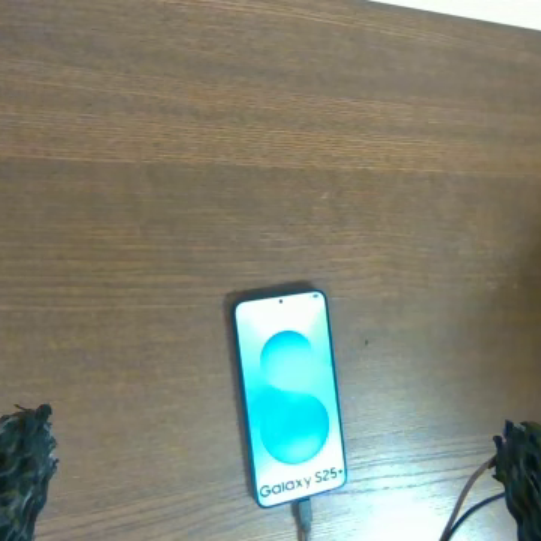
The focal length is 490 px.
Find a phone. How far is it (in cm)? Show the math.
Pixel: (281, 323)
Endpoints: (278, 297), (302, 496)
Apparent size = sqrt((302 - 278)**2 + (496 - 297)**2) = 200 px
Physical size ~ 15.4 cm
Distance = focal length * physical size / apparent size = 490 * 15.4 / 200 = 37.7 cm
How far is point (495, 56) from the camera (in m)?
0.46
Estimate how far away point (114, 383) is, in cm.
34.1
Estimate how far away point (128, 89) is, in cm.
35.1
